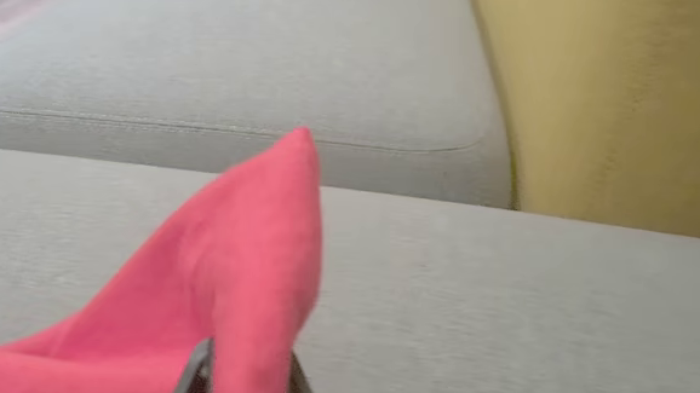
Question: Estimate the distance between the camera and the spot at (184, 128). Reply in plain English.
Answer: That's 51.5 cm.

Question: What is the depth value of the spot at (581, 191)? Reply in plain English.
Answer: Depth: 49.4 cm.

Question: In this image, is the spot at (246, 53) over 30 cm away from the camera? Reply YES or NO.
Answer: YES

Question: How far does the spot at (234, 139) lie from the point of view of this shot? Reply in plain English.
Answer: Around 51.4 cm.

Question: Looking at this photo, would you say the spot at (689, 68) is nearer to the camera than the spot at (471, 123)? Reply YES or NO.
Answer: YES

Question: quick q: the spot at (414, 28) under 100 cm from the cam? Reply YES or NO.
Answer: YES

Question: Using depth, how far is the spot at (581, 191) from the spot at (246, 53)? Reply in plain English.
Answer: They're about 31.7 cm apart.

